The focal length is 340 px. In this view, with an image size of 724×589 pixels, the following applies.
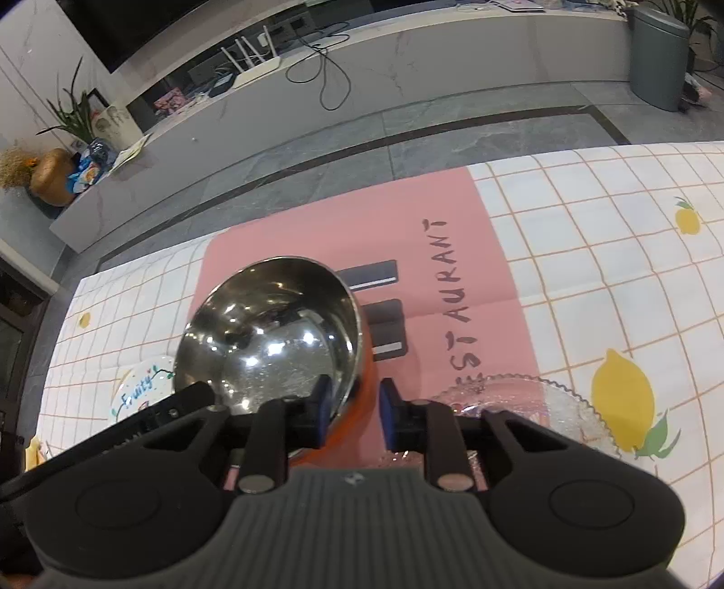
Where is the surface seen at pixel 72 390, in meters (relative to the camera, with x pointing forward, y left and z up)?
(0.352, 0.414, -0.123)

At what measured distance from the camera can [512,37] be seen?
821 mm

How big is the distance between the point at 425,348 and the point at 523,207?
148 mm

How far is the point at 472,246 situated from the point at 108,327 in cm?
45.8

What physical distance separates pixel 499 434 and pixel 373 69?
1.249 m

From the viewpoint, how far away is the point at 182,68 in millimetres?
1093

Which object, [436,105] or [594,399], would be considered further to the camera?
[436,105]

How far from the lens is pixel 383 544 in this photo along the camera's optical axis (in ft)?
0.137

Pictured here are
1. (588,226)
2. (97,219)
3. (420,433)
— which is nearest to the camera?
(420,433)

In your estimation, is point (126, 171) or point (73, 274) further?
point (73, 274)

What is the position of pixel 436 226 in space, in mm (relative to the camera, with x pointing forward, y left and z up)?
(272, -66, 65)

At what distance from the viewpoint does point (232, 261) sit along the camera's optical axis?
1.102 feet

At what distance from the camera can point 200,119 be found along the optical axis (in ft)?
3.596

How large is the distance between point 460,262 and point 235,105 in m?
1.214

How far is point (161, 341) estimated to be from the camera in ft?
1.038

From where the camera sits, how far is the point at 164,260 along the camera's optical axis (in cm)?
39.6

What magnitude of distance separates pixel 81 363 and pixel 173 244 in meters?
0.933

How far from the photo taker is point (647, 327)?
0.561ft

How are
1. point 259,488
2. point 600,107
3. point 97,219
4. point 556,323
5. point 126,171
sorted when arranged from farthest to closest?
point 97,219 → point 126,171 → point 600,107 → point 556,323 → point 259,488

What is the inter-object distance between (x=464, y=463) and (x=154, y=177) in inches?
66.35

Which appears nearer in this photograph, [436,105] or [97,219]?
[436,105]

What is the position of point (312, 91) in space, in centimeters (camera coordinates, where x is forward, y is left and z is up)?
(103.9, 16.0, 76.9)

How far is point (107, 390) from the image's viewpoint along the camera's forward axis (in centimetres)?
31.9
